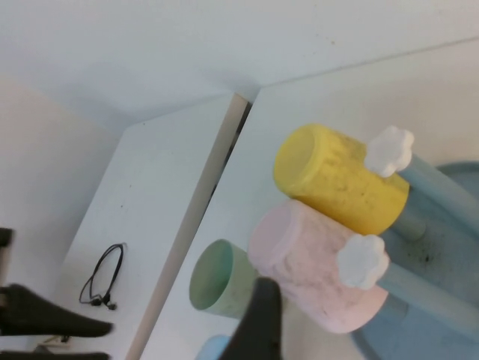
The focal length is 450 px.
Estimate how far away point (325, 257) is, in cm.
30.1
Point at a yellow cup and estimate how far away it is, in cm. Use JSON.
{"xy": [319, 170], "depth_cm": 31.6}
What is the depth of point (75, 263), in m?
1.19
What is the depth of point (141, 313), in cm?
76.7
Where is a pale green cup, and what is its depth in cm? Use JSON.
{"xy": [223, 277], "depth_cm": 51.9}
